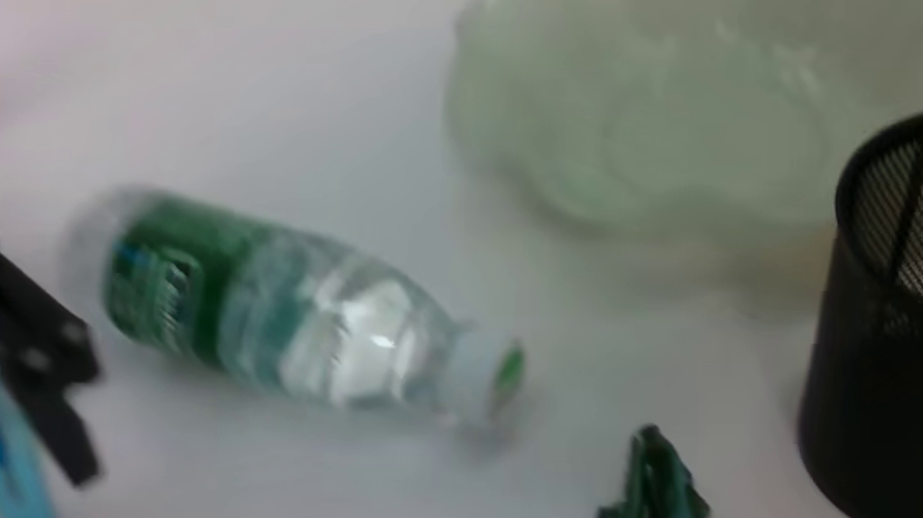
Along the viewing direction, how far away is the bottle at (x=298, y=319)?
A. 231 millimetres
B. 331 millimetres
B
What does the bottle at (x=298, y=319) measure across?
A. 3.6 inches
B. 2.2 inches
B
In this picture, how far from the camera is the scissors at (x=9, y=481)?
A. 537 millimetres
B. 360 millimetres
B
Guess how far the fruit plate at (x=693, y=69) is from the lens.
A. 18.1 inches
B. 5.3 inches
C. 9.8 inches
A
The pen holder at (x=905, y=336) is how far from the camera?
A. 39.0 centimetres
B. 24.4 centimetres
B
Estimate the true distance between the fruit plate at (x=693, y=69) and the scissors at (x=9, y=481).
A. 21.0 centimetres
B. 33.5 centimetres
B
